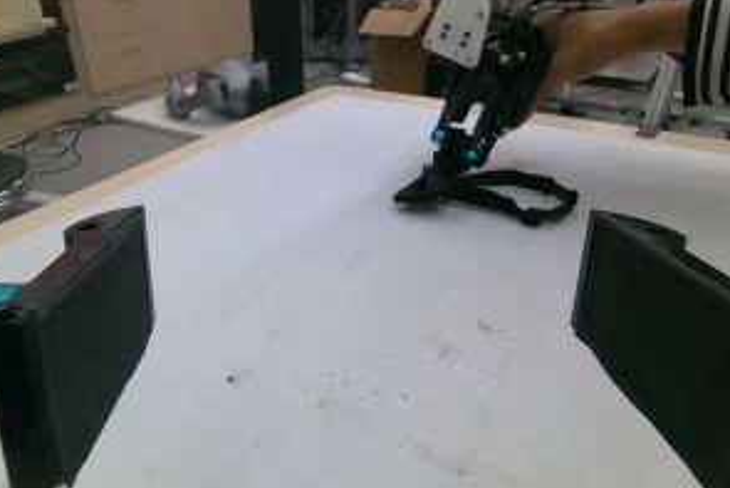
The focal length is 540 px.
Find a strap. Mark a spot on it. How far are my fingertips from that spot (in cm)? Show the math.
Where the fingertips would meet: at (355, 246), depth ≈ 11.4 cm
Strap: at (471, 191), depth ≈ 43.8 cm
Ahead = object depth - fingertip depth = 43.8 - 11.4 = 32.4 cm
Right of the fingertips ≈ 12.2 cm
Down from the fingertips ≈ -2.3 cm
Total distance = √(ahead² + right² + down²) = √(32.4² + 12.2² + (-2.3)²) = 34.7 cm
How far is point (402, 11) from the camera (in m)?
2.355
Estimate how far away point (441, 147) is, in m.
0.472
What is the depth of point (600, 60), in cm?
43.5
